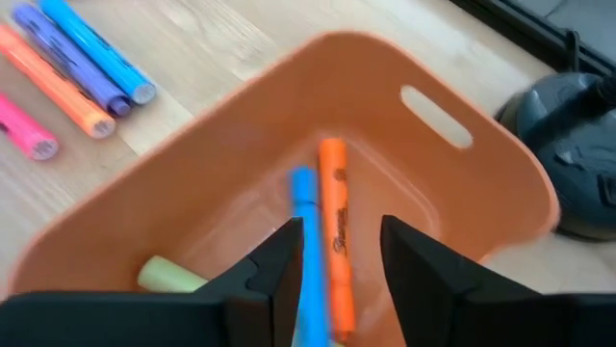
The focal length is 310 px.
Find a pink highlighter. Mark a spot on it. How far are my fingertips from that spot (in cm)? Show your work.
Where the fingertips would meet: at (340, 228), depth ≈ 10.9 cm
Pink highlighter: at (29, 135), depth ≈ 19.7 cm
Forward = object depth − fingertip depth = 19.7 − 10.9 = 8.8 cm
Right of the fingertips ≈ -19.0 cm
Down from the fingertips ≈ -4.4 cm
Straight-line distance = √(forward² + right² + down²) = √(8.8² + (-19.0)² + (-4.4)²) = 21.4 cm
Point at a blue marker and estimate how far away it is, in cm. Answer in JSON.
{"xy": [118, 68], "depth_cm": 22.0}
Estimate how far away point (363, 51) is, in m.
0.175
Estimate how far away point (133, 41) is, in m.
0.253
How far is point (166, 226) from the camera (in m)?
0.172
